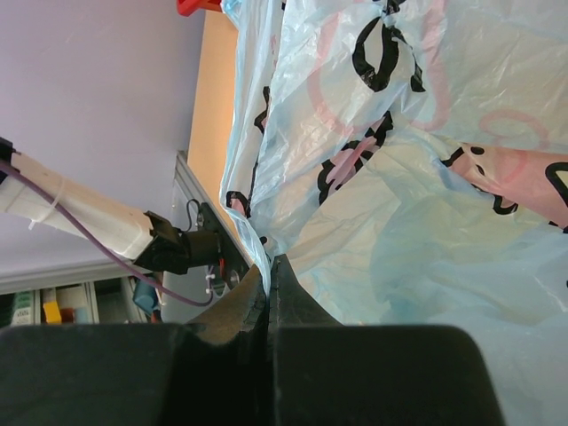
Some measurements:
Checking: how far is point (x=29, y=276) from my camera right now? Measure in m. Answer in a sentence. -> In camera coordinates, point (x=29, y=276) has a depth of 0.757 m.
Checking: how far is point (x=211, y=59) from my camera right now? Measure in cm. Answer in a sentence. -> Point (x=211, y=59) has a depth from the camera of 60.7 cm.
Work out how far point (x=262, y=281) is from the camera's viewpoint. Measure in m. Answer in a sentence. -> Point (x=262, y=281) lies at roughly 0.110 m from the camera.
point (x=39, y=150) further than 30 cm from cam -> yes
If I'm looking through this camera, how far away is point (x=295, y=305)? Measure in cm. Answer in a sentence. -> The camera sees point (x=295, y=305) at a depth of 8.9 cm.
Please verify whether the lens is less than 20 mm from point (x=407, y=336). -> no
